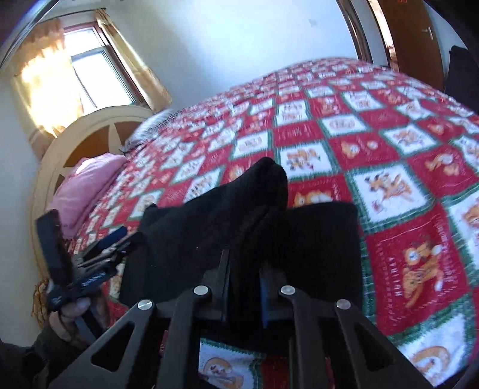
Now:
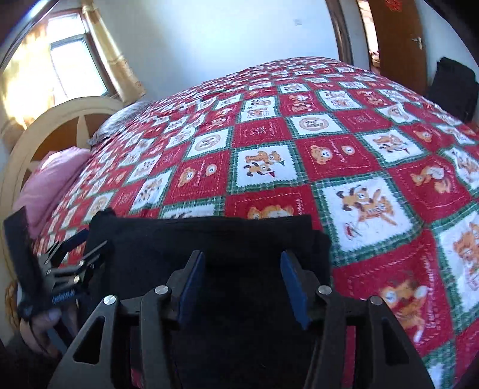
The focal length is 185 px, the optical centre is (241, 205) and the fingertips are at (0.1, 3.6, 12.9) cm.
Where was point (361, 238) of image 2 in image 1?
[386, 211]
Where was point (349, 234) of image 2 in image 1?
[376, 209]
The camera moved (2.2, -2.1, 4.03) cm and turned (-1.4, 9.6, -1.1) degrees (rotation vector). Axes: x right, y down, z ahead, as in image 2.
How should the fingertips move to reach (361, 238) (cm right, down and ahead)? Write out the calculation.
Same point in image 1: (386, 211)
Lens distortion: too large to triangulate
Depth by eye ≈ 12.5 cm
Right of the camera ≈ 9.8 cm
Down from the camera ≈ 2.6 cm
Offset = (right, down, depth) - fingertips = (9.8, 2.6, 12.5) - (0.1, 3.6, 12.9) = (9.7, -1.0, -0.4) cm
Would closing now pinch that exact spot? no
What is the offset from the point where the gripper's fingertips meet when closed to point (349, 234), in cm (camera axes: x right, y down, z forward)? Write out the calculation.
Same point in image 1: (376, 209)
Lens distortion: too large to triangulate
Depth by eye ≈ 13.3 cm
Right of the camera ≈ 9.0 cm
Down from the camera ≈ 2.4 cm
Offset = (right, down, depth) - fingertips = (9.0, 2.4, 13.3) - (0.1, 3.6, 12.9) = (8.9, -1.2, 0.4) cm
Would closing now pinch that exact spot? no
